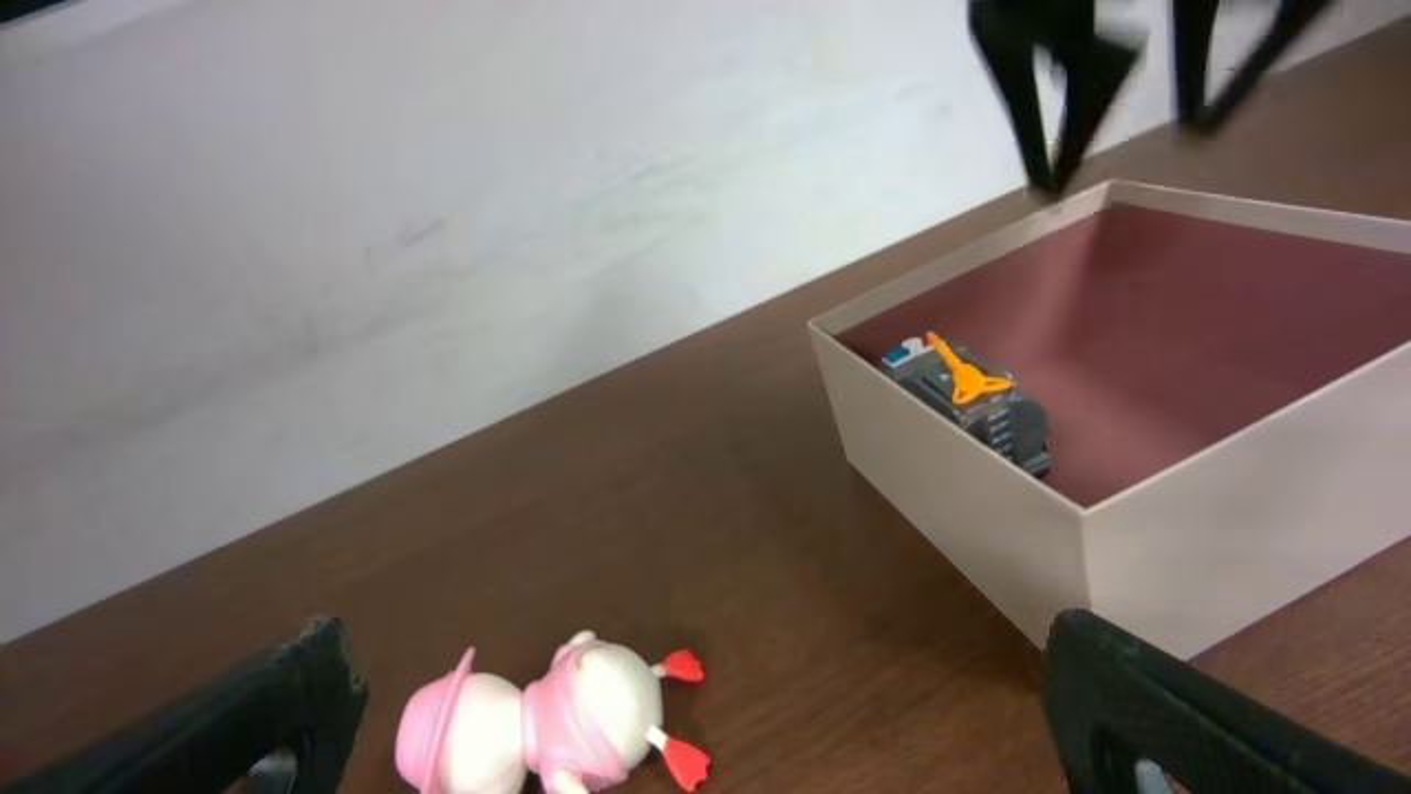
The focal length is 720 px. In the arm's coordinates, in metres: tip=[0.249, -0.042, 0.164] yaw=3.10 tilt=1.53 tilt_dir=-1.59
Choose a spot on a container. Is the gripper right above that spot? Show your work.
Container: at (1147, 530)
Spot straight below the gripper: below the image
Error right in the image ≈ 0.109 m
Error up in the image ≈ 0.112 m
Image right, in the arm's axes = (cos(yaw), sin(yaw)) = (cos(3.10), sin(3.10)) = (-0.999, 0.042)
Image up, in the arm's axes = (-sin(yaw), cos(yaw)) = (-0.042, -0.999)
Move = error right * image right + error up * image up = 0.109 * (-0.999, 0.042) + 0.112 * (-0.042, -0.999) = (-0.114, -0.107) m
Goal = tip + move = (0.249, -0.042) + (-0.114, -0.107) = (0.135, -0.149) m
Distance to move = sqrt((-0.114)^2 + (-0.107)^2) = 0.156 m
Lined up (within 0.02 m)? 0.156 >= 0.02, so no
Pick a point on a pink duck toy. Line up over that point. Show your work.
Pink duck toy: at (541, 717)
Spot straight below the gripper: below the image
Error right in the image ≈ -0.117 m
Error up in the image ≈ 0.117 m
Image right, in the arm's axes = (cos(yaw), sin(yaw)) = (cos(3.10), sin(3.10)) = (-0.999, 0.042)
Image up, in the arm's axes = (-sin(yaw), cos(yaw)) = (-0.042, -0.999)
Move = error right * image right + error up * image up = -0.117 * (-0.999, 0.042) + 0.117 * (-0.042, -0.999) = (0.112, -0.122) m
Goal = tip + move = (0.249, -0.042) + (0.112, -0.122) = (0.361, -0.164) m
Distance to move = sqrt(0.112^2 + (-0.122)^2) = 0.166 m
Lined up before the move (within 0.02 m)? 0.166 >= 0.02, so no
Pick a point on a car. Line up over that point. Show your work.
Car: at (971, 398)
Spot straight below the gripper: below the image
Error right in the image ≈ 0.083 m
Error up in the image ≈ 0.204 m
Image right, in the arm's axes = (cos(yaw), sin(yaw)) = (cos(3.10), sin(3.10)) = (-0.999, 0.042)
Image up, in the arm's axes = (-sin(yaw), cos(yaw)) = (-0.042, -0.999)
Move = error right * image right + error up * image up = 0.083 * (-0.999, 0.042) + 0.204 * (-0.042, -0.999) = (-0.091, -0.200) m
Goal = tip + move = (0.249, -0.042) + (-0.091, -0.200) = (0.158, -0.242) m
Distance to move = sqrt((-0.091)^2 + (-0.200)^2) = 0.220 m
Lined up before the move (within 0.02 m)? 0.220 >= 0.02, so no
